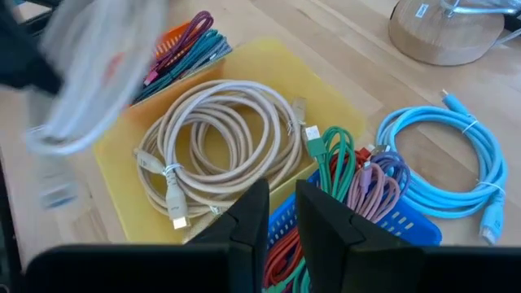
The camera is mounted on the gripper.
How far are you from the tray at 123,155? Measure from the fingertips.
286 millimeters

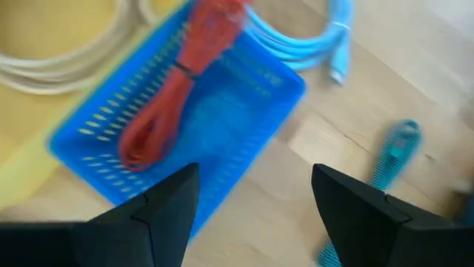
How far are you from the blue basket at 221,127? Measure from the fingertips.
126 millimeters

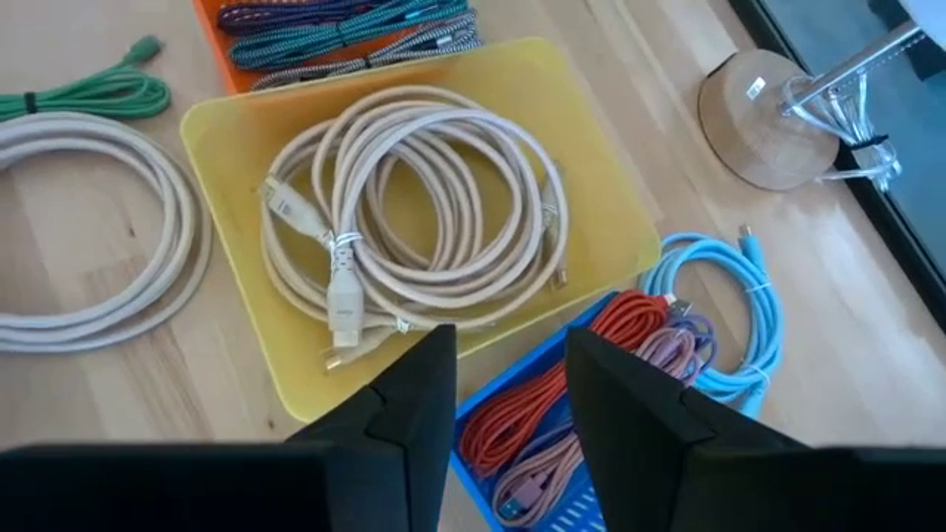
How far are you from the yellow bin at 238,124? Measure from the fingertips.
251 millimeters

